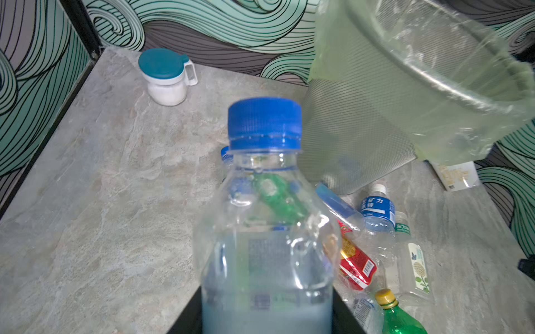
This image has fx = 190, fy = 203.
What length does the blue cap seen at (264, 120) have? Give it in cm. My estimate is 3.0 cm.
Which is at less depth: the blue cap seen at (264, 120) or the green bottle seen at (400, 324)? Going with the blue cap.
